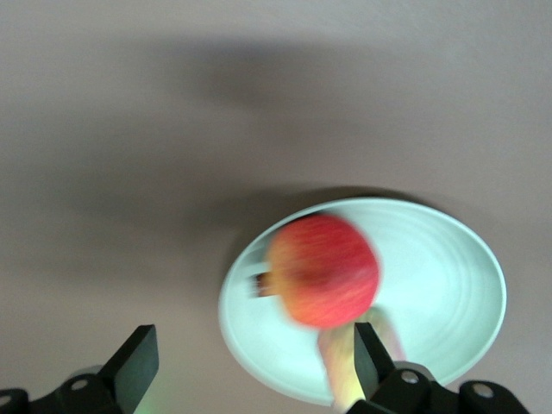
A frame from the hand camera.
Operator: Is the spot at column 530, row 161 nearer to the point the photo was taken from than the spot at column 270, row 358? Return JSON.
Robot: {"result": true}
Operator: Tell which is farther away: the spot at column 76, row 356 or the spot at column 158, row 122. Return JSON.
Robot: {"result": "spot at column 76, row 356"}
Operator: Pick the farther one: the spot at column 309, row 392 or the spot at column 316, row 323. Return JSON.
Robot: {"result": "spot at column 309, row 392"}
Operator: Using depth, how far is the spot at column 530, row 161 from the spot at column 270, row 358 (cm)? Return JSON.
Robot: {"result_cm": 26.8}
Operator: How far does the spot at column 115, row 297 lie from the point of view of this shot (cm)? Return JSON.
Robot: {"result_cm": 31.3}
